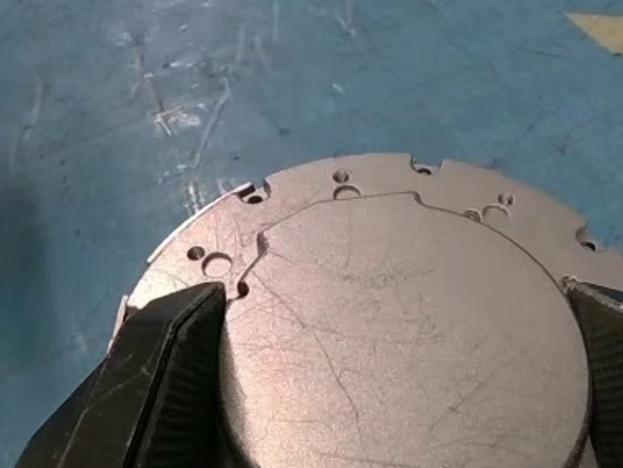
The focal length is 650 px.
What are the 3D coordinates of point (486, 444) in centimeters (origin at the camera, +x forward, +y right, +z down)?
(8.3, 2.3, 2.7)

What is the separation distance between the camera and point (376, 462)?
8.2 cm

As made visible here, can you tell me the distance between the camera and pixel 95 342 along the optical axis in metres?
0.160

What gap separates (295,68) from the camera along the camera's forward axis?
213 mm

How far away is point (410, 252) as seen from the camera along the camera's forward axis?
104 millimetres

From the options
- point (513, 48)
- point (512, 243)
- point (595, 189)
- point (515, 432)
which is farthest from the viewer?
point (513, 48)

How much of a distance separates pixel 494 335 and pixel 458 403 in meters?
0.012

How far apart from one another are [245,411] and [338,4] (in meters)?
0.181

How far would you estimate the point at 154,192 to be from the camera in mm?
188

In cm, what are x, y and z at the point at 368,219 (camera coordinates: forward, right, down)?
(10.9, 1.0, -0.2)

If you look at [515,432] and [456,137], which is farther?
[456,137]

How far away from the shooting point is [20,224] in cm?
18.8

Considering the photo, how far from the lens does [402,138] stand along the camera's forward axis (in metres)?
0.188

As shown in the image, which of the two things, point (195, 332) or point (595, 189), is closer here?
point (195, 332)

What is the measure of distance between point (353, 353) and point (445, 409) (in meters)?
0.015

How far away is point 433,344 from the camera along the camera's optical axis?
0.303ft

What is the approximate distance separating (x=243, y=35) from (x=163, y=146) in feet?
0.186

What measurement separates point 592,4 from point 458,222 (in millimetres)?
149

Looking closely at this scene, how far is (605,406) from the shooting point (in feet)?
0.286

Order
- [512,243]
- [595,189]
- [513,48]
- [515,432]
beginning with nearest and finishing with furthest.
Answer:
[515,432], [512,243], [595,189], [513,48]

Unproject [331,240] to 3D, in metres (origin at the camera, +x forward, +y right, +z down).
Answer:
(0.106, 0.003, 0.001)

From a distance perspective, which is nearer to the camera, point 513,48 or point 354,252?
point 354,252
